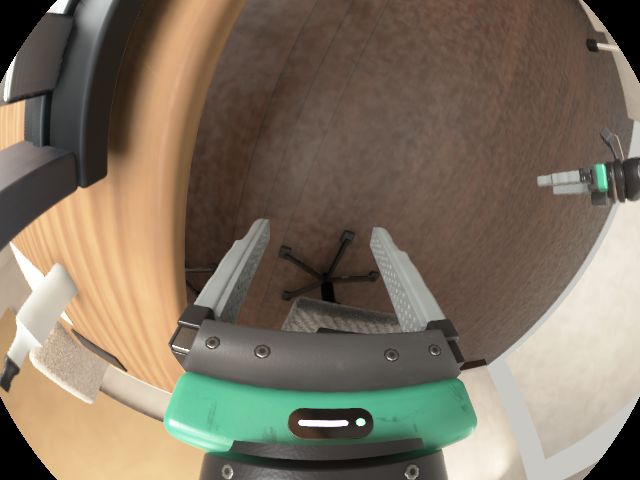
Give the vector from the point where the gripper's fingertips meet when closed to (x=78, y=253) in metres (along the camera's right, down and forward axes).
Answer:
(-0.354, 0.026, 0.000)

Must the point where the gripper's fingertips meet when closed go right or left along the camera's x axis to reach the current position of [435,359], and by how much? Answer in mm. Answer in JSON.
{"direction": "right", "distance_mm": 34}

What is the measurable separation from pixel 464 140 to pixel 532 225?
1122 mm

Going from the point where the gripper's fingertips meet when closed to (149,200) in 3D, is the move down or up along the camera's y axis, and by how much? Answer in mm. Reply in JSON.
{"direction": "up", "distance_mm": 29}

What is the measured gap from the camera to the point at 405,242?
44.41 inches

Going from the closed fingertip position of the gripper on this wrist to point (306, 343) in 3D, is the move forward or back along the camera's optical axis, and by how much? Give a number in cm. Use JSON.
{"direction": "back", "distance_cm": 11.1}

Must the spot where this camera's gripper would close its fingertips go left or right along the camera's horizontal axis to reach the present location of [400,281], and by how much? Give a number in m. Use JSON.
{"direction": "right", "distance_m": 0.041}

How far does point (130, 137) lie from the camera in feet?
0.38

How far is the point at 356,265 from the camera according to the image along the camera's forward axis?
1.19 m

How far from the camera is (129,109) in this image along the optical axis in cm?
10.1

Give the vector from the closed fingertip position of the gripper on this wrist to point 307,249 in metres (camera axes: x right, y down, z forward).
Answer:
(-0.066, 0.055, 0.945)

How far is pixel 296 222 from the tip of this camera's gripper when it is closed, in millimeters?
867

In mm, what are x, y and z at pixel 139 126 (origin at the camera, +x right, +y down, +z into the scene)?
(-145, -91, 112)

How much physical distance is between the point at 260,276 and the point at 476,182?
1.35 m

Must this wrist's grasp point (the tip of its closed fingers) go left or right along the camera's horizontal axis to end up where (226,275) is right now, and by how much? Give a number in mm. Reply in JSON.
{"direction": "left", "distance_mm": 46}

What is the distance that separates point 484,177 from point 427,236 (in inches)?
19.52

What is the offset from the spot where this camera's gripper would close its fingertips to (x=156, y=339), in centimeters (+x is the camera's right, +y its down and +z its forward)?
(-29.0, 18.2, 10.5)

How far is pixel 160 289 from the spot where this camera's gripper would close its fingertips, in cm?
20.8

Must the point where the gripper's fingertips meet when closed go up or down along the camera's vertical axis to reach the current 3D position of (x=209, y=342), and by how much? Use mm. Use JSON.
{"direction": "down", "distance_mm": 35}

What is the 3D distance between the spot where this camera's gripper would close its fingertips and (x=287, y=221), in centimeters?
86.8
